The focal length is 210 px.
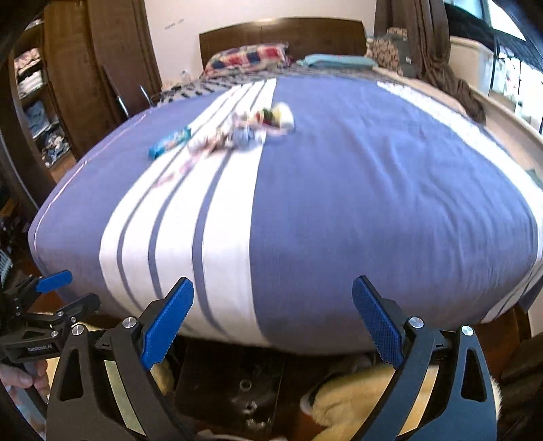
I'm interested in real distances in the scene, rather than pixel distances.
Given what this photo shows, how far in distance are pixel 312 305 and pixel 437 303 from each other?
12.6 cm

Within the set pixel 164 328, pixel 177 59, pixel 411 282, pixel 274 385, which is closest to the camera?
pixel 164 328

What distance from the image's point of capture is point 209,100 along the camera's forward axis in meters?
0.63

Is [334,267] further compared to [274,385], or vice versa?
[274,385]

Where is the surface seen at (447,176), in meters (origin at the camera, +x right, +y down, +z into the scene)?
(0.226, -0.060, 0.193)

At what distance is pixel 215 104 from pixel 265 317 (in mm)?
615

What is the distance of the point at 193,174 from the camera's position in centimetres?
25.1

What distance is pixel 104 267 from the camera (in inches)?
7.59

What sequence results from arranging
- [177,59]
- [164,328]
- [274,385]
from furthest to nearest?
[177,59], [274,385], [164,328]

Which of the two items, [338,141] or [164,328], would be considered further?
[338,141]

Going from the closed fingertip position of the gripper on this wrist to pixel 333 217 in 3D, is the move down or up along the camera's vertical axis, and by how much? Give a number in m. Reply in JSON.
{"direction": "up", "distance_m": 0.041}

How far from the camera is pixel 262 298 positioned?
0.17 metres

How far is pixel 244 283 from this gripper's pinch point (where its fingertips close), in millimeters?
45

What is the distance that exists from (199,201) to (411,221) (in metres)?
0.21

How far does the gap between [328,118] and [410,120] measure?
8.16 inches

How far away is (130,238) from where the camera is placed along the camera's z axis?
191mm

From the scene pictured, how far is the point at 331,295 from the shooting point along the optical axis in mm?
156

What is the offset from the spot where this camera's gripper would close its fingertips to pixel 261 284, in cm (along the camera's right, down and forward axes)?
(-0.9, 1.3, 3.5)

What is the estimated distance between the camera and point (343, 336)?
0.17 m

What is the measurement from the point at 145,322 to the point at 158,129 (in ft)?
1.85

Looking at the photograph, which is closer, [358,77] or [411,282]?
[411,282]

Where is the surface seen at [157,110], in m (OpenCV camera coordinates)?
(-0.503, -0.501, 0.733)

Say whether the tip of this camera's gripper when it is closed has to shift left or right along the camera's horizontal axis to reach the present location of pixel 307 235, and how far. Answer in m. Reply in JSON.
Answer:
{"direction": "right", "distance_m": 0.028}

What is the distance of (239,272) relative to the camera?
0.17 meters

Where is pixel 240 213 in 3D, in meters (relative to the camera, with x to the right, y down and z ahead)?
(-0.028, -0.009, 0.187)

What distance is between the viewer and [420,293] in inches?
5.64
